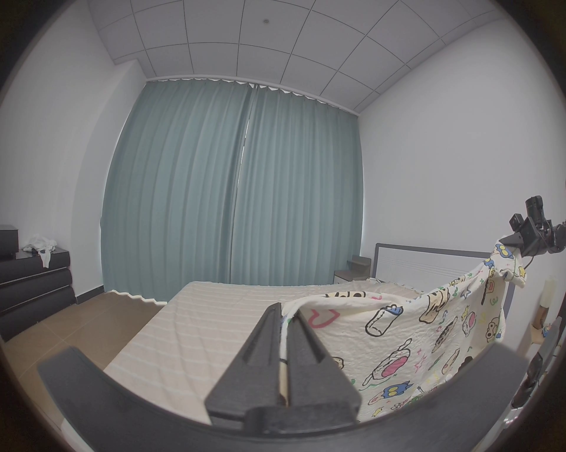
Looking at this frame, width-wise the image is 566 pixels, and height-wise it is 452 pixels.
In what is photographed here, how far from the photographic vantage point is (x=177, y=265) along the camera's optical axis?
4.560 feet

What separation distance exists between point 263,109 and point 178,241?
185.8 cm

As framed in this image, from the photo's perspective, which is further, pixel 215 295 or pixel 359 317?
pixel 215 295

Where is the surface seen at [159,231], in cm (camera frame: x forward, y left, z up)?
(134.9, 130.0, -6.1)

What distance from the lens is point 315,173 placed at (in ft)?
5.882

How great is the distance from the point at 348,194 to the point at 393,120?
1.139 meters

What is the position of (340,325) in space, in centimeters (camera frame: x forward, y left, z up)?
(8.6, -3.9, -6.7)

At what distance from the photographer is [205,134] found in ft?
4.771

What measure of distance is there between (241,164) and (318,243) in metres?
1.264

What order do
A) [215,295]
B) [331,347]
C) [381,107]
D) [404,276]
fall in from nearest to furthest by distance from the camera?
1. [331,347]
2. [215,295]
3. [404,276]
4. [381,107]

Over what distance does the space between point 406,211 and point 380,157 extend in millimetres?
819

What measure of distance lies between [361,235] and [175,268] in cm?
233.9

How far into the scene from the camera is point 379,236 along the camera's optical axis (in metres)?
1.663

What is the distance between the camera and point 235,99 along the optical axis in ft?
5.074

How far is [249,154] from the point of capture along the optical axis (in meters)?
1.580

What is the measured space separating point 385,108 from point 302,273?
2428 millimetres

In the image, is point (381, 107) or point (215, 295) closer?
point (215, 295)

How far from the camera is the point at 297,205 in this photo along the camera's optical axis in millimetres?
1722

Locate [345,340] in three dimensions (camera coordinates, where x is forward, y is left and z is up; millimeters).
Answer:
(85, -43, -80)

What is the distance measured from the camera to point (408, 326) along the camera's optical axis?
86 mm

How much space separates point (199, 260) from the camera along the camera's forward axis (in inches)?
56.57

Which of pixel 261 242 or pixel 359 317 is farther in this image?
pixel 261 242

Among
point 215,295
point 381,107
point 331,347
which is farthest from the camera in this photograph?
point 381,107
